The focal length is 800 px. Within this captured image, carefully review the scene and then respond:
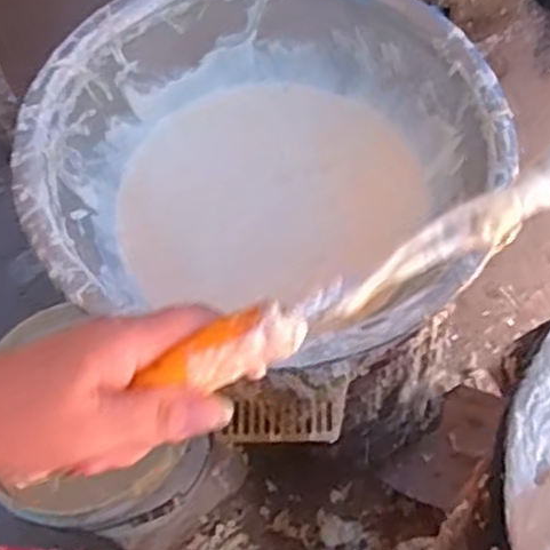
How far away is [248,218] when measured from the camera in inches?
38.89

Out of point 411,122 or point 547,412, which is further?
point 411,122

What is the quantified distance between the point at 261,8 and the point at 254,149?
17.3cm

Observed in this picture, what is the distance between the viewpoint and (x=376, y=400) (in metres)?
1.031

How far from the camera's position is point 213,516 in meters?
1.307

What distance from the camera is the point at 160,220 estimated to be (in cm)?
99.2

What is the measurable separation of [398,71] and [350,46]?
74 millimetres

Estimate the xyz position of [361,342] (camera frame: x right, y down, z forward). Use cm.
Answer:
(7.8, 5.9, 71.4)

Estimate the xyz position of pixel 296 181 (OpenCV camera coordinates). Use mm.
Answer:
(28, -114, 969)

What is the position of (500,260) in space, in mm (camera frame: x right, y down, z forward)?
(448, -30, 1562)

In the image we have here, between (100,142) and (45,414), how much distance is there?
25.85 inches

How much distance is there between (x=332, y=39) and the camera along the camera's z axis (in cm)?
98.8

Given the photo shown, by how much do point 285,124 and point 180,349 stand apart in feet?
2.064

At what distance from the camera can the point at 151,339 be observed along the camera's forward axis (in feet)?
1.171

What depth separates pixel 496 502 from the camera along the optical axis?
0.516m

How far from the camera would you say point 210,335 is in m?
0.358

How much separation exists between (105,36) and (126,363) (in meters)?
0.643

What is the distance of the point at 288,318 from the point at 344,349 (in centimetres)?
36.3

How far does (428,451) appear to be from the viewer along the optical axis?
4.294 ft
